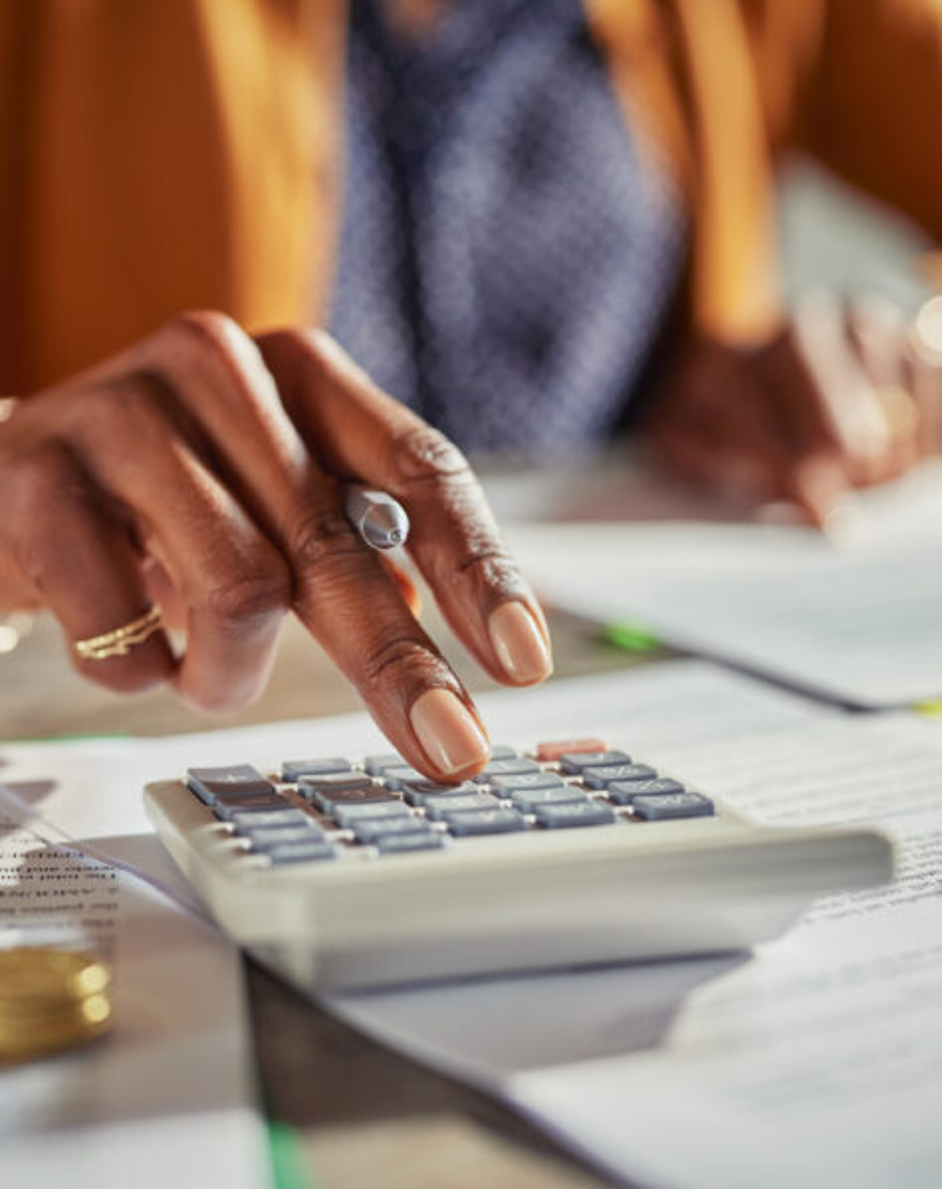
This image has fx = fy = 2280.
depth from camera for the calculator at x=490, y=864 The camera is 36.0 cm from the calculator at x=490, y=864.
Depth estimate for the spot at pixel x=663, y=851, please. Roughly 36.6 cm from the viewpoint.
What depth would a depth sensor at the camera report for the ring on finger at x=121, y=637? It's about 48.4 cm away.
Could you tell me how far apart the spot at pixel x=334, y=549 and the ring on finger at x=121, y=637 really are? Roughly 5.7 cm.
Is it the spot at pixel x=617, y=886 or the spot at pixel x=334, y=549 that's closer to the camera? The spot at pixel x=617, y=886 is nearer.
